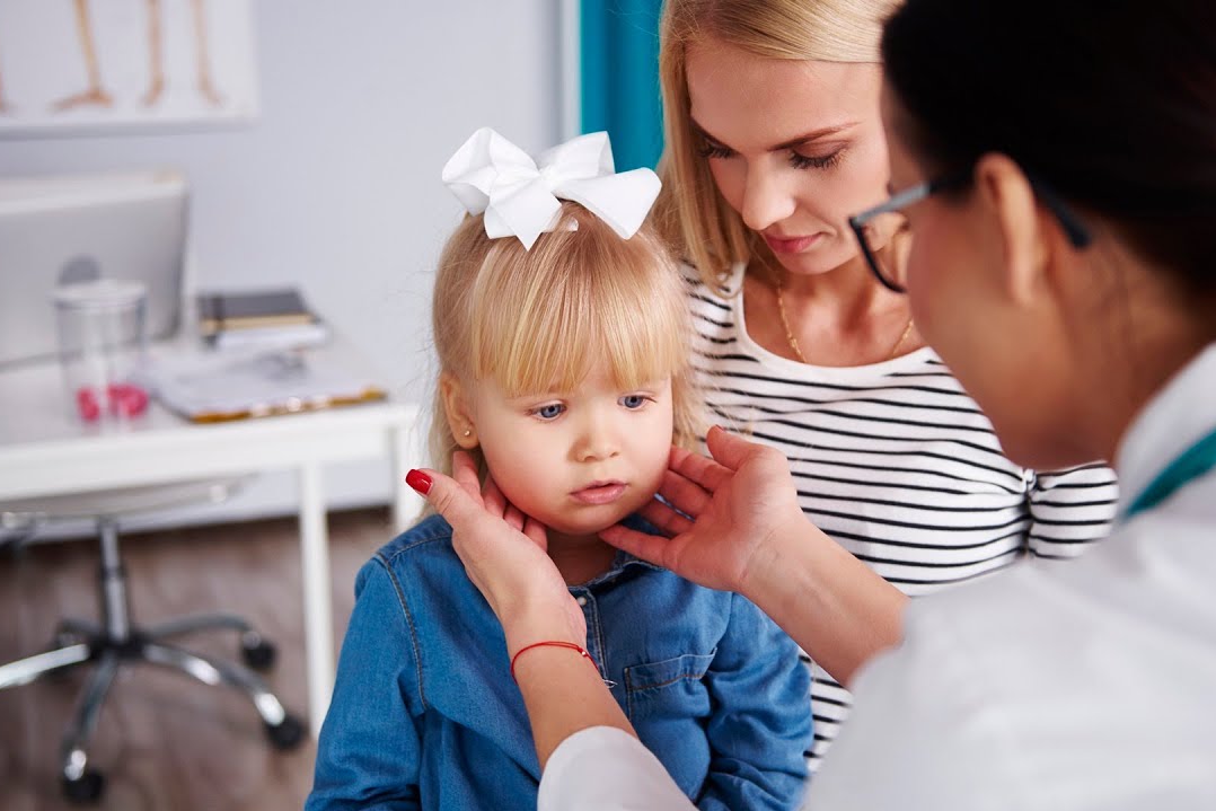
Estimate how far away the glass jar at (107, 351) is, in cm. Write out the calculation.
Edges: (99, 280), (110, 420)
True size ≈ 27.7 cm
Size in the image = √((110 - 99)² + (420 - 280)²) = 140 px
Focal length ≈ 1270 px
Distance from the camera = focal length · true size / size in the image = 1270 · 27.7 / 140 = 251.3 cm
